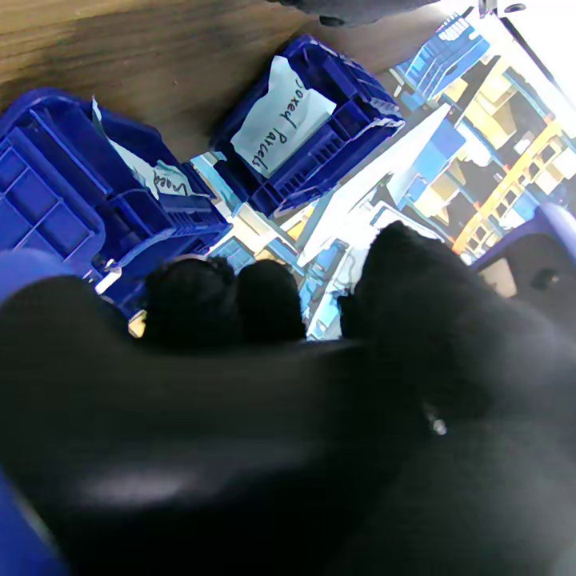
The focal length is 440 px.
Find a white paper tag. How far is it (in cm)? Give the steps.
Pixel: (293, 110)
Edge pixels: (239, 154), (303, 85)
Apparent size = √((303 − 239)² + (154 − 85)²) = 94 px
True size ≈ 12.0 cm
Distance from the camera = focal length × true size / apparent size = 440 × 12.0 / 94 = 56.2 cm
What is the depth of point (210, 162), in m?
0.640
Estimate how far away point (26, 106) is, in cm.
29.8
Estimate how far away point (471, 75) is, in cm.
108.3
